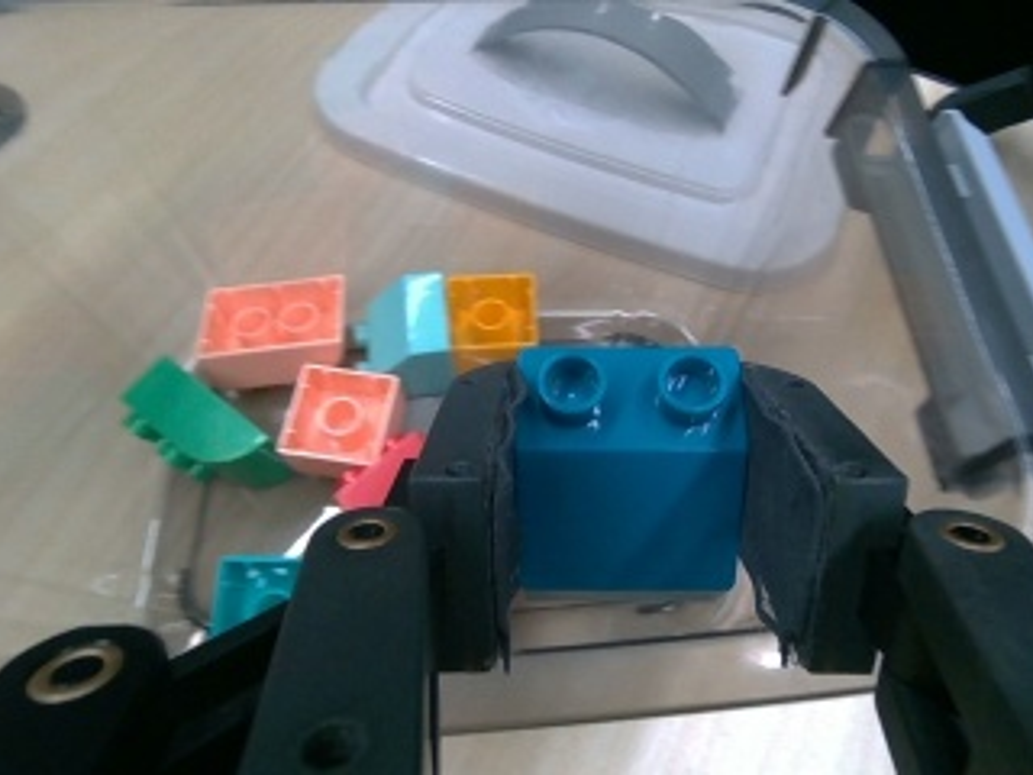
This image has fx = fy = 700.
To nest the orange block near <492, 314> onto the salmon four-stud block near <272, 334>, which horizontal direction must the orange block near <492, 314> move as the camera sees it: right or left? Answer: left
Which one, the orange block near <492, 314> or the salmon four-stud block near <272, 334>, is not the rightmost of the two? Answer: the salmon four-stud block
If a photographer sorted just the dark teal two-stud block near <627, 469> and the orange block near <492, 314> into near and far layers, would the orange block near <492, 314> go in the background or the foreground? Answer: the background
If a robot that mixes up left and right were told to grab the one on the right in this view, which of the salmon one-stud block near <343, 424> or the dark teal two-stud block near <627, 469> would it grab? Answer: the salmon one-stud block
Claim one: the dark teal two-stud block near <627, 469> sits left of the salmon one-stud block near <343, 424>. Claim two: the dark teal two-stud block near <627, 469> sits right of the salmon one-stud block near <343, 424>. Which claim is true, the first claim or the second claim? Answer: the second claim
